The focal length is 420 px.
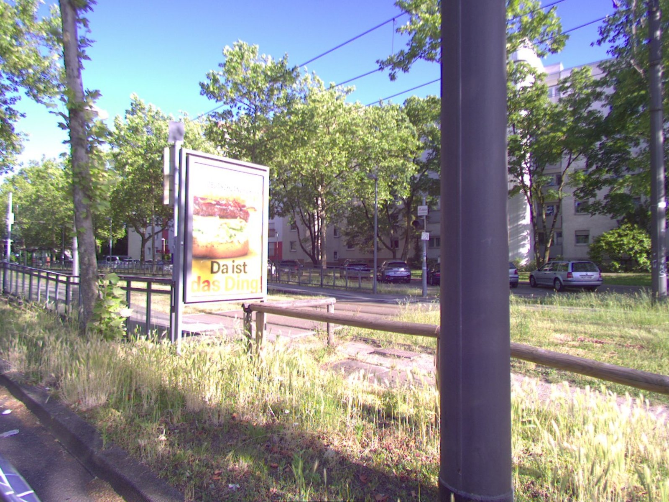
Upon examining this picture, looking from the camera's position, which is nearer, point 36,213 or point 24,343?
point 24,343

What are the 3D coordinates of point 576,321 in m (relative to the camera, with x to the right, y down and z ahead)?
(5.33, 1.51, 9.38)

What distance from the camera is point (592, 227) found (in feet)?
125

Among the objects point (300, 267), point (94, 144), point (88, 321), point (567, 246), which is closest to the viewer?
point (94, 144)

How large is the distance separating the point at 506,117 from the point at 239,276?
4.54 m

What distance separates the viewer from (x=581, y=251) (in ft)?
126

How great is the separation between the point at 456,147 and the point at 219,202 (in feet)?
13.6

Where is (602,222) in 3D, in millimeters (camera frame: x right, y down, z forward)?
(23654, -2440, 37646)

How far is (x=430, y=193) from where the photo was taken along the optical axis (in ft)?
130

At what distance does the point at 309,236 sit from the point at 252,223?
45302 mm

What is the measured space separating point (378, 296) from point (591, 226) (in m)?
31.3

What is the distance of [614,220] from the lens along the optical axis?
3716 centimetres

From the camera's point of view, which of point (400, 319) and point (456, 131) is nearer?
point (456, 131)

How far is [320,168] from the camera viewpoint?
2773cm

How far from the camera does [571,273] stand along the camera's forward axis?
19.3 m

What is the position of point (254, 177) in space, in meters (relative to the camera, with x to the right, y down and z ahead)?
(-1.18, -1.05, 6.10)

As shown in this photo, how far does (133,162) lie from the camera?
28.2m

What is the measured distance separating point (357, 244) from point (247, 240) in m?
46.5

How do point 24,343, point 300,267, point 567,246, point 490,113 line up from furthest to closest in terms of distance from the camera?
point 567,246, point 300,267, point 24,343, point 490,113

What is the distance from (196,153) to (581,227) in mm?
41013

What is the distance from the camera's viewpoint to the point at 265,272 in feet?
20.3

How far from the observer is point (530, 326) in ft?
25.6

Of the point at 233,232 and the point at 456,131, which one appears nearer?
the point at 456,131
